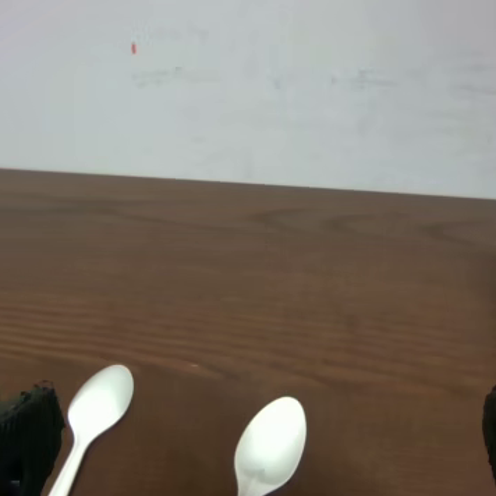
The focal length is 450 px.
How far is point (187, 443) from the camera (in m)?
0.277
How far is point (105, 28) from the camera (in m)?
0.521
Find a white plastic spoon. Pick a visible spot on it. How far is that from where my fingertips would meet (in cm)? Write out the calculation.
Where the fingertips would meet: at (264, 412), depth ≈ 9.5 cm
White plastic spoon: at (272, 439), depth ≈ 26.8 cm
Ahead = object depth − fingertip depth = 26.8 − 9.5 = 17.3 cm
Right of the fingertips ≈ 0.3 cm
Down from the fingertips ≈ 7.8 cm
Total distance = √(ahead² + right² + down²) = √(17.3² + 0.3² + 7.8²) = 19.0 cm
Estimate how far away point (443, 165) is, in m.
0.579
